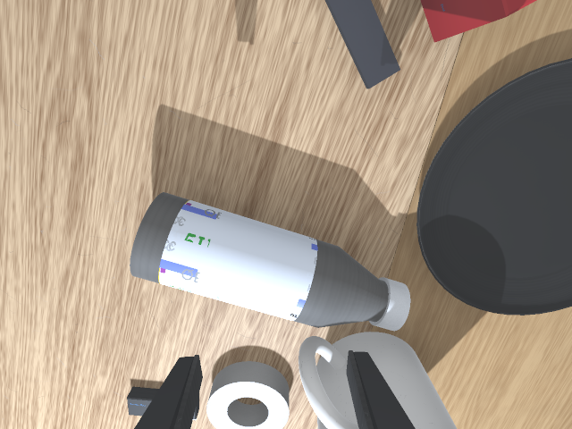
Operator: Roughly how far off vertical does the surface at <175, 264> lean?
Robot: 86°
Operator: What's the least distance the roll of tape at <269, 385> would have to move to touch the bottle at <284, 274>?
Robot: 7 centimetres
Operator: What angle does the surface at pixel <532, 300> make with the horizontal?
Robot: 23°
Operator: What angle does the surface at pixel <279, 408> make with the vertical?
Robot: 90°
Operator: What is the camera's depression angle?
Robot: 69°
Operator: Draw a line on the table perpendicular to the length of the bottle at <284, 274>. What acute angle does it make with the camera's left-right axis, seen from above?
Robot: 73°
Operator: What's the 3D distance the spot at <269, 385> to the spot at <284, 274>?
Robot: 12 centimetres
